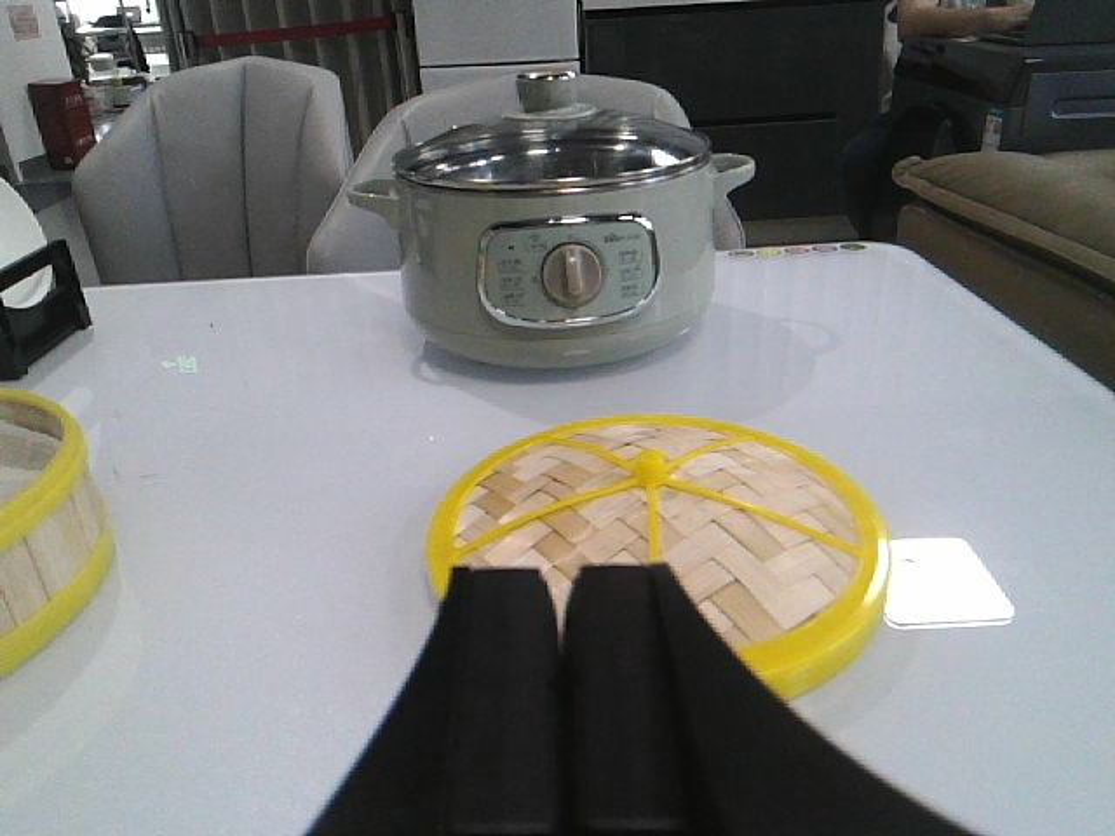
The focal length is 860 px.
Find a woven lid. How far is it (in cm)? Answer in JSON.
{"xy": [772, 539], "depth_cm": 38.2}
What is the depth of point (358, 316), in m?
0.757
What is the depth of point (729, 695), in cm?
8.6
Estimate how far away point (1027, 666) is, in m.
0.349
